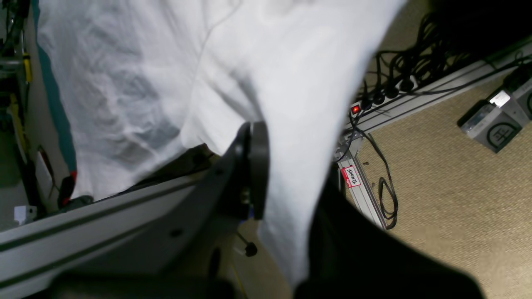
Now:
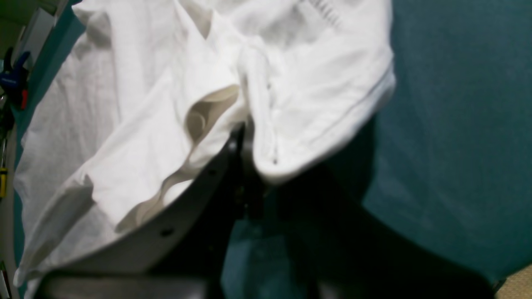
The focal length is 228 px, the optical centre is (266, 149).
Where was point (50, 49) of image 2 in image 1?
out of view
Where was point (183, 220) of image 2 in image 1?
on the gripper
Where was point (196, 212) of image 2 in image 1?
on the gripper
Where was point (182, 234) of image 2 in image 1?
on the gripper
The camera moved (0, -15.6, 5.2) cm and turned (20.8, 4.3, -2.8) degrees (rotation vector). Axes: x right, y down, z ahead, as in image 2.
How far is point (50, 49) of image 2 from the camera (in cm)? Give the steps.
Match in image 1: out of view, so can't triangulate
Depth by eye ~ 48.9 cm
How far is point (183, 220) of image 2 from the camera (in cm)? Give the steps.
Match in image 1: it moves with the camera, so can't triangulate
Depth by eye ~ 6.0 cm
